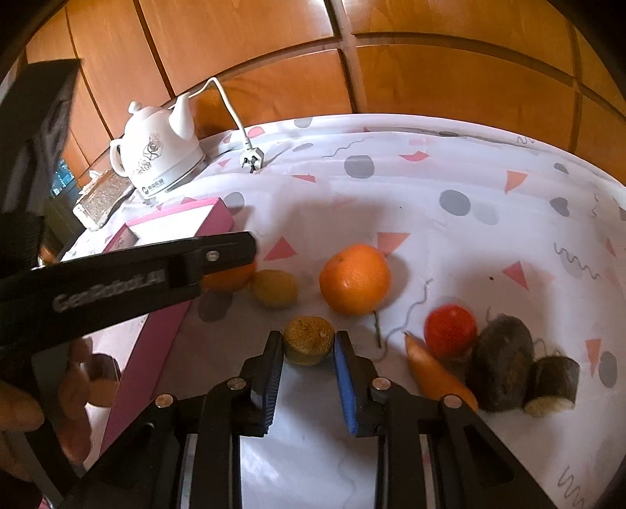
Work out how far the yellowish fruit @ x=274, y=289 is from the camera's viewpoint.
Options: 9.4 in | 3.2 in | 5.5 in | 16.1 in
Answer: 5.5 in
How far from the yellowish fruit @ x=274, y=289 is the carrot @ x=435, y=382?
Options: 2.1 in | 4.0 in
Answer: 4.0 in
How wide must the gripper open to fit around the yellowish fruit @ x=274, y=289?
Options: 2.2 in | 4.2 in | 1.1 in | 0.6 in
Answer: 1.1 in
